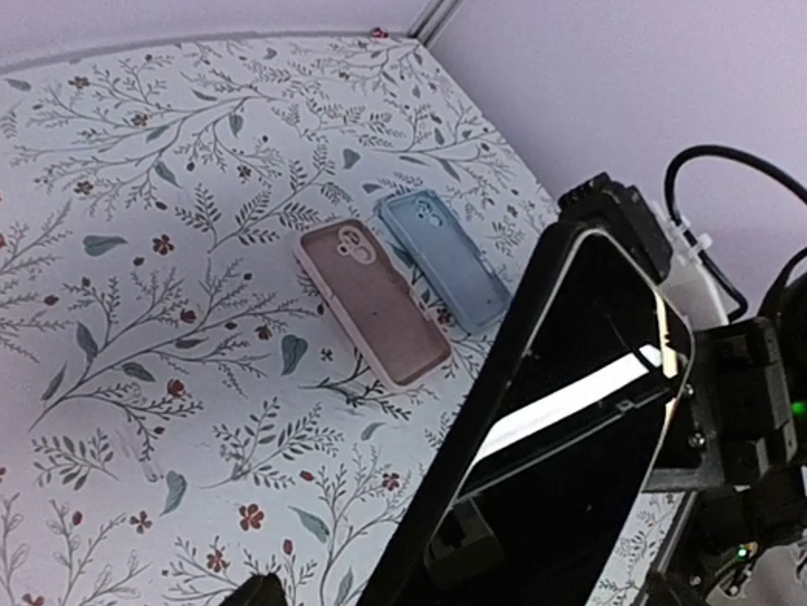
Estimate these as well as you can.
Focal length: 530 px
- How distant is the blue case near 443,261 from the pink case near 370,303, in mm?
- Straight line: 103 mm.
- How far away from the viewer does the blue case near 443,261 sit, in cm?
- 49.4 cm or so.
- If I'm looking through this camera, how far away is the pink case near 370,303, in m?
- I'd estimate 0.419 m.
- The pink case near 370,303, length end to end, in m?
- close to 0.150 m
